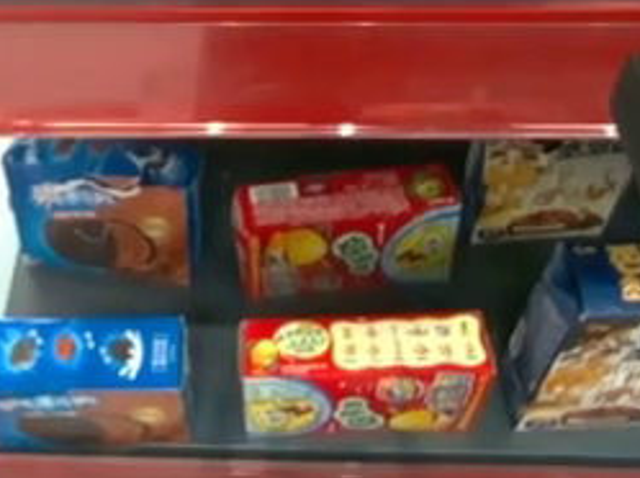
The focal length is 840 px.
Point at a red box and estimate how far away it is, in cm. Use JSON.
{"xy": [340, 371], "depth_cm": 46.7}
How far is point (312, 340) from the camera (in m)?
0.479
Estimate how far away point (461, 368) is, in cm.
46.5
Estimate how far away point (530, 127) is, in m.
0.253
